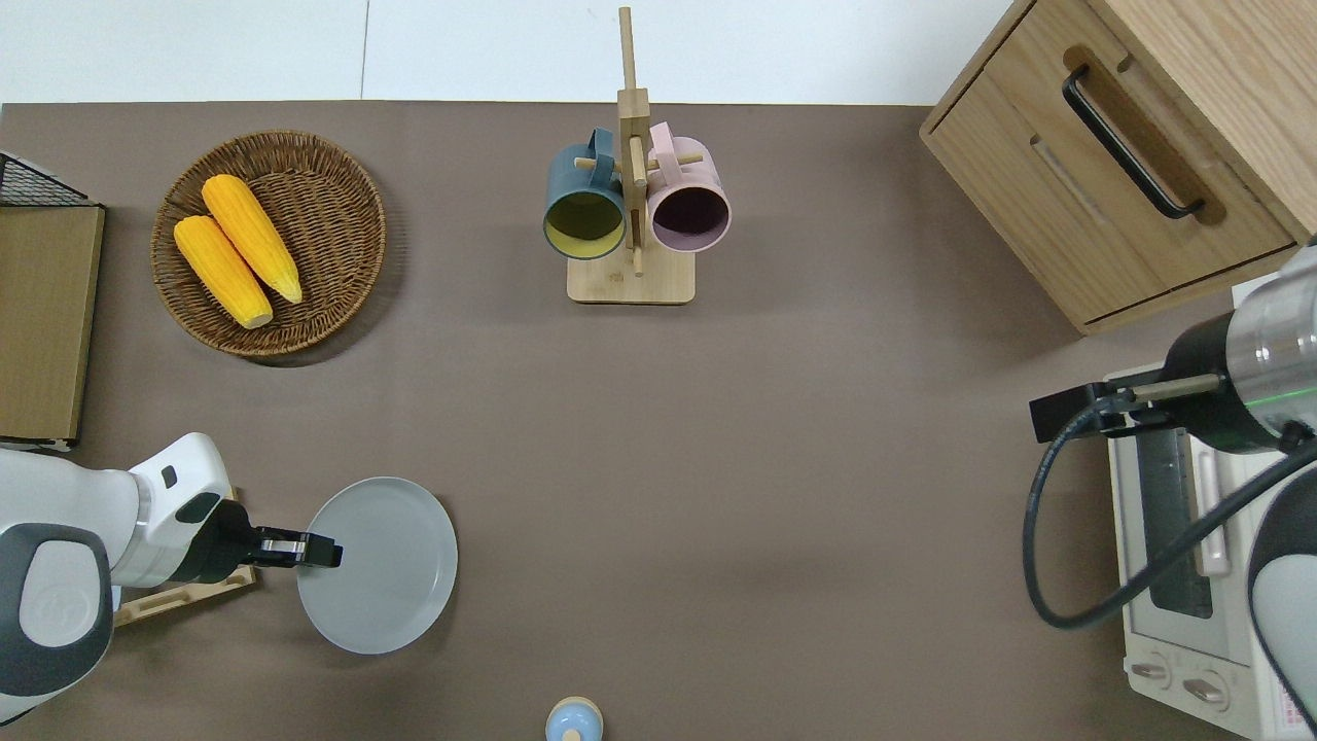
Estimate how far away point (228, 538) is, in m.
0.615
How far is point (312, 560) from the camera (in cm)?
67.1
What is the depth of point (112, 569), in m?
0.538
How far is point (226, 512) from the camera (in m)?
0.623
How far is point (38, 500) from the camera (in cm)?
48.9
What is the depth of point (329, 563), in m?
0.736
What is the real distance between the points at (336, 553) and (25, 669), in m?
0.306
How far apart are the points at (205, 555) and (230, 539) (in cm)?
2.3
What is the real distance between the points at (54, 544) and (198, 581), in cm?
15.4
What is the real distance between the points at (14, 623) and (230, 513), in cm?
19.3
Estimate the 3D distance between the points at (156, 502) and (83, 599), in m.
0.097
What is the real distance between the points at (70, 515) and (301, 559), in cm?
18.6
